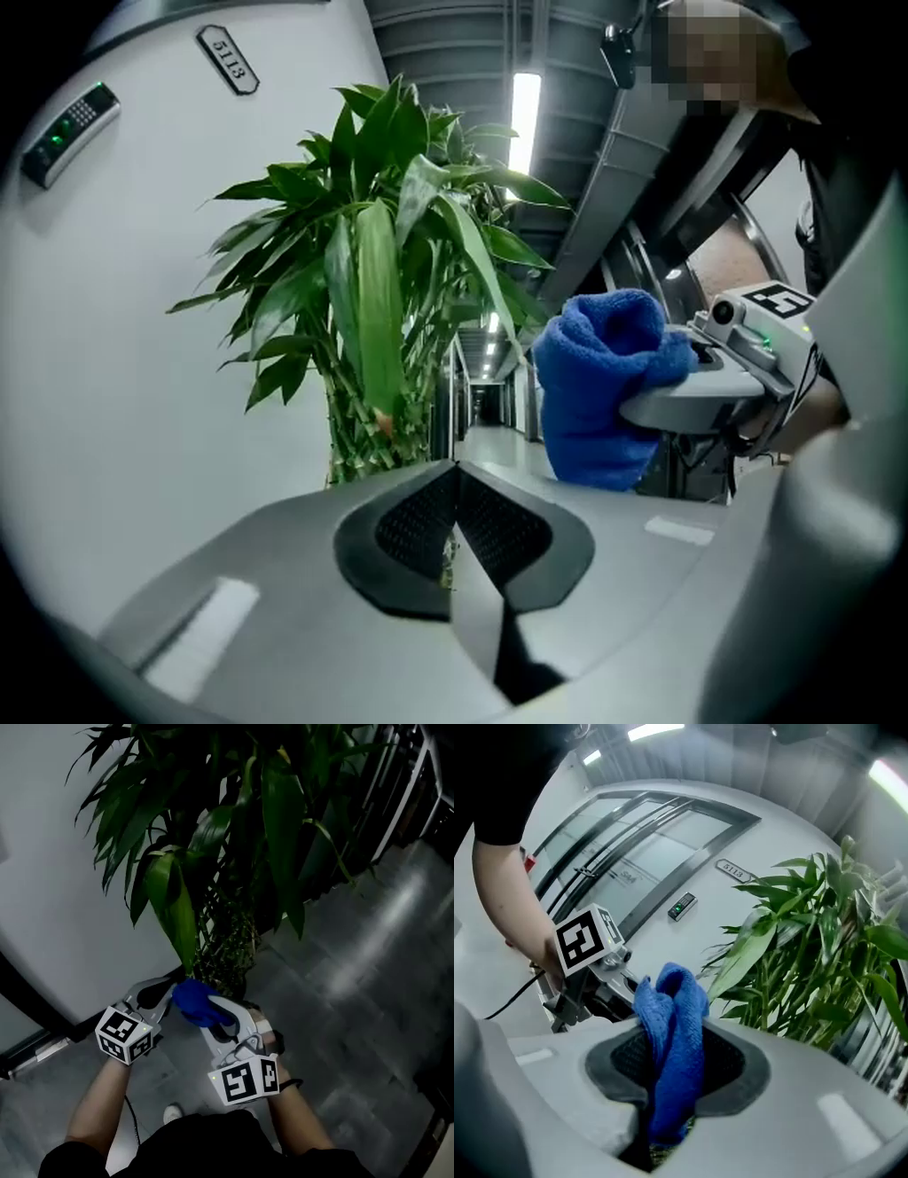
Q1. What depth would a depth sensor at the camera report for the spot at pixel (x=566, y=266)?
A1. 260.0 cm

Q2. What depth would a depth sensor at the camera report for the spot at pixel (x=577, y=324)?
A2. 8.8 cm

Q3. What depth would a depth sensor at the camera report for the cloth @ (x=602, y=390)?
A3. 8.7 cm

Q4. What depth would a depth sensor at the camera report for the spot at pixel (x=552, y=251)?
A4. 268.8 cm

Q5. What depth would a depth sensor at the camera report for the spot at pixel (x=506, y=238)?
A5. 39.8 cm

